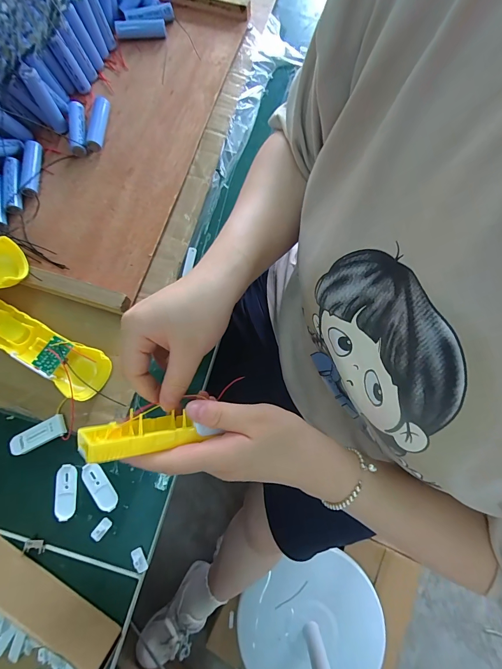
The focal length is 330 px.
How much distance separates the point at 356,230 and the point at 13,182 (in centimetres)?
39.3

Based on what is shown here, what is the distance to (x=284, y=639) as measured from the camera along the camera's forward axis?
2.659ft

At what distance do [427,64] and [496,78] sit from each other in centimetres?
3.5

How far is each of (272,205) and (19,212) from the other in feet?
0.99

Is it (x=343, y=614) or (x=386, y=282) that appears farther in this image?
(x=343, y=614)

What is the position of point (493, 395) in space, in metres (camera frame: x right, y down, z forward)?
(0.134, 0.034, 0.182)

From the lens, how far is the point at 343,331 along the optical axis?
26.1 cm

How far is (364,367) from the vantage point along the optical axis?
25.2cm

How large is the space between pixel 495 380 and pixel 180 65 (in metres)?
0.53

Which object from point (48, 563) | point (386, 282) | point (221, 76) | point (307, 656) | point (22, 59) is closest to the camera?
point (386, 282)

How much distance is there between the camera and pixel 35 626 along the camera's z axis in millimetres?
245

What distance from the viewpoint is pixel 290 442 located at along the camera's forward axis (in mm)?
262

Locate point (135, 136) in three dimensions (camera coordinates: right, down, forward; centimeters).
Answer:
(-14.8, -25.2, 41.8)

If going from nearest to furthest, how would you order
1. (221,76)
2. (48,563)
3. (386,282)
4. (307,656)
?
(386,282), (48,563), (221,76), (307,656)

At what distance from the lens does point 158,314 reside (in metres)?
0.25

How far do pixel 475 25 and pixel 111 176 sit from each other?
1.239 ft

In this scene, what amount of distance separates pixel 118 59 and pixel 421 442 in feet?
1.90

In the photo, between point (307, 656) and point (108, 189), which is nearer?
point (108, 189)

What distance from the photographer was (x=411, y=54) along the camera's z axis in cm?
17.0

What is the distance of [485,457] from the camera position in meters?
0.19

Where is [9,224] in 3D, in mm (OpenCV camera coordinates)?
(-279, -128, 379)

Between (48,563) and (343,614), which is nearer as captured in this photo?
(48,563)

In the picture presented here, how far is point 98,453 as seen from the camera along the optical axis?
220 mm
